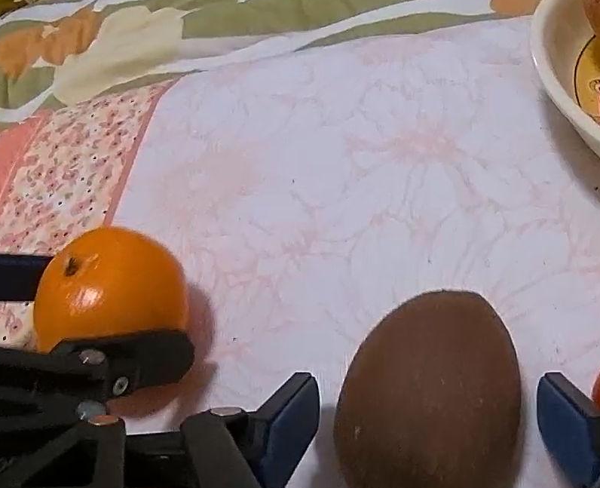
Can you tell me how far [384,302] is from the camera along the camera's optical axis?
192 mm

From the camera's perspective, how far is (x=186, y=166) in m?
0.278

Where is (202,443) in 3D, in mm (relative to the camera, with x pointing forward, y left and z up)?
(87, 17, -32)

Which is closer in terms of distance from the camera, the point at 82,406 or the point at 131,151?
the point at 82,406

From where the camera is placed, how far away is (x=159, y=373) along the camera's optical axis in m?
0.173

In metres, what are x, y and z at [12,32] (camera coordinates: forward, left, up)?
(0.991, 0.614, 0.422)

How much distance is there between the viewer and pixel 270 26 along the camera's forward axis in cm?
72.1

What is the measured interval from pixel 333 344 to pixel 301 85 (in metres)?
0.156

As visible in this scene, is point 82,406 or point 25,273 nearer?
point 82,406

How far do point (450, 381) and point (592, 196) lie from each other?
0.107 metres

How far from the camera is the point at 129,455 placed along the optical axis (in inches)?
3.47

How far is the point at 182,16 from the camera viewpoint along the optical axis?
0.791 meters

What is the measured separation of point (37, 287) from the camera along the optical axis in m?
0.204

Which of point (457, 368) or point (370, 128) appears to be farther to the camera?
point (370, 128)

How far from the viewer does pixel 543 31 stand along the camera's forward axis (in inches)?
8.17

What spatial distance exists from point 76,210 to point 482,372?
0.241 meters

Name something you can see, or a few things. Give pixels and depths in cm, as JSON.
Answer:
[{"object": "floral cloth", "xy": [416, 150], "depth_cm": 23.2}, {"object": "kiwi", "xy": [427, 403], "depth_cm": 12.7}]

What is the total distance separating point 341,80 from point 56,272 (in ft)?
0.564
